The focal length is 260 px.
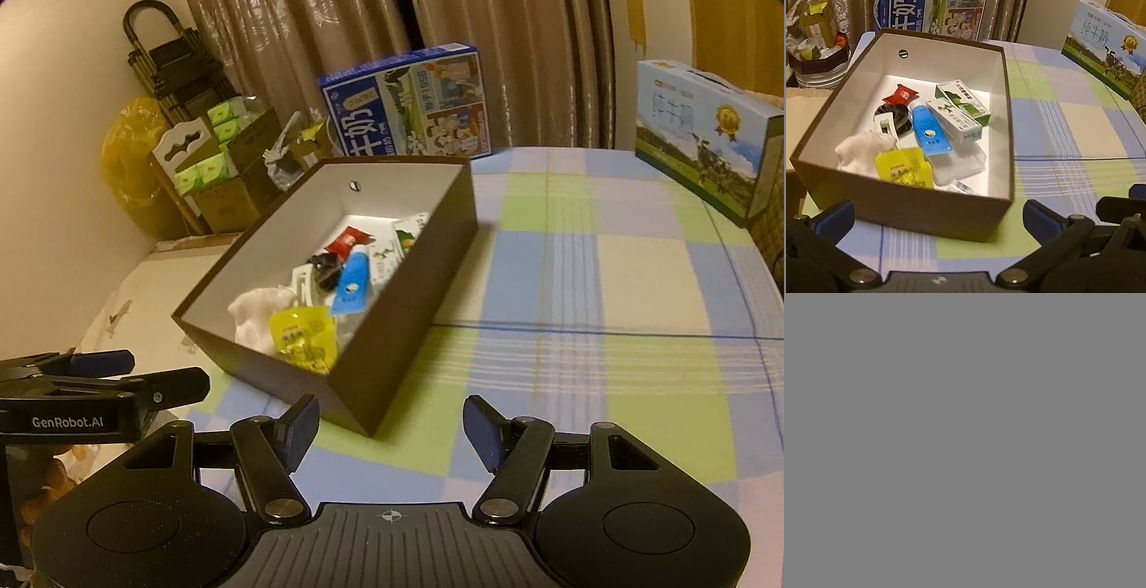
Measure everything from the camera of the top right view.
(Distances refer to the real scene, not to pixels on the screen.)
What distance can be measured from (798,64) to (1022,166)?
101.6cm

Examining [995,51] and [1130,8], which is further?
[1130,8]

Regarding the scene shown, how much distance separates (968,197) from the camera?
24.5 cm

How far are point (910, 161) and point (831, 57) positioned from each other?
87.3 centimetres

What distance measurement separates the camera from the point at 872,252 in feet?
0.952

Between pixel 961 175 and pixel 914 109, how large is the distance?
0.143 metres

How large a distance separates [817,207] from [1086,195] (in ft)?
1.403

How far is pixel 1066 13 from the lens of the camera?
3.155ft

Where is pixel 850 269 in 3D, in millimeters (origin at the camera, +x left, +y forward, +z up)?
(31, 60, -34)

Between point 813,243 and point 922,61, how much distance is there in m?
0.480

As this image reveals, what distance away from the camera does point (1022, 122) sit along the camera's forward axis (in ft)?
1.672

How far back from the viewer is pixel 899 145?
1.336 ft

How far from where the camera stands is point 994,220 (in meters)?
0.276

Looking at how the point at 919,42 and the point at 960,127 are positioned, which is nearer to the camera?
the point at 960,127

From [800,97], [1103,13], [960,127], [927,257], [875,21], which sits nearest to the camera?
[927,257]

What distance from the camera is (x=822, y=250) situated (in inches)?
2.58

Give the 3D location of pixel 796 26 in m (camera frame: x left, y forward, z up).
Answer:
(0.714, 0.835, 0.515)

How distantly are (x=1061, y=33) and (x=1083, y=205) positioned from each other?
2.992 ft

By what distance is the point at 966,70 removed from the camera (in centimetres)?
51.0

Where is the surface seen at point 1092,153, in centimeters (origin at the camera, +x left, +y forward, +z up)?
(-26.4, 48.9, -1.5)

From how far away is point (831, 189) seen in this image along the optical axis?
0.260m

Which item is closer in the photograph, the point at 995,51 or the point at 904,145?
the point at 904,145

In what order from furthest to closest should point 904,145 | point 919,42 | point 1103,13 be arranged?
point 1103,13 → point 919,42 → point 904,145
